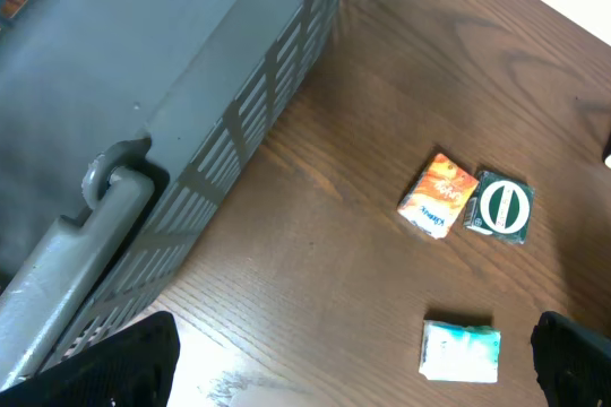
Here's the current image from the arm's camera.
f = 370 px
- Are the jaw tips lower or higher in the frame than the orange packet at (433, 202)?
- Lower.
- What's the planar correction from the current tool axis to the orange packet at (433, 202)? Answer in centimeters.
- Right by 8.2 cm, down by 8.9 cm.
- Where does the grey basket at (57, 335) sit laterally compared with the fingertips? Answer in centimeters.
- Left by 11.6 cm.
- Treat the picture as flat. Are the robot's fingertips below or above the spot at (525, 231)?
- Below.
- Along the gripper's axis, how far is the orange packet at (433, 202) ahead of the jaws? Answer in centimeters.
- 26.2 cm.
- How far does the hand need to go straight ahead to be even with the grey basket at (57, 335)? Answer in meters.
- 0.035 m.
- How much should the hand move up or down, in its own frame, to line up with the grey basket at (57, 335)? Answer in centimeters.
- Down by 3.8 cm.
